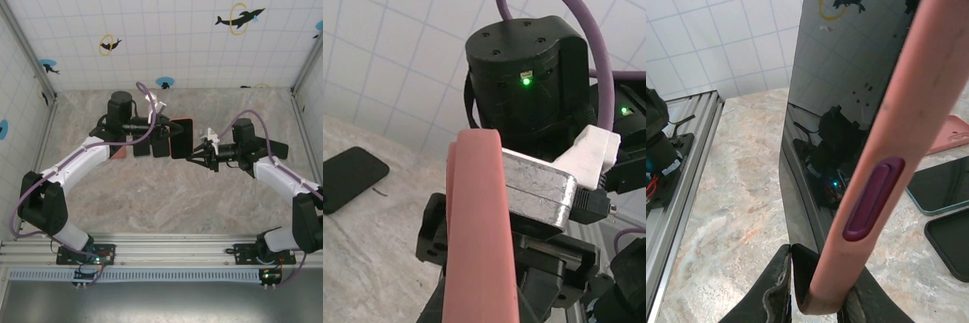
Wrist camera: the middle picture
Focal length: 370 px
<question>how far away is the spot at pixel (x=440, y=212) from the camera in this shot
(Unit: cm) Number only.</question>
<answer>20.4</answer>
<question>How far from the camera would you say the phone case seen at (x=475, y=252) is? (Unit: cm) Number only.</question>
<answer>6.5</answer>
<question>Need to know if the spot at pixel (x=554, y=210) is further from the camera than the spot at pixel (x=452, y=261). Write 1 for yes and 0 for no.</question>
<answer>1</answer>
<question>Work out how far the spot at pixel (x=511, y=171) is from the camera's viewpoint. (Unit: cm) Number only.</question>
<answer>14.6</answer>
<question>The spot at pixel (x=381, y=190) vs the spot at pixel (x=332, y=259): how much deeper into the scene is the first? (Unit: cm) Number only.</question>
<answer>12.9</answer>
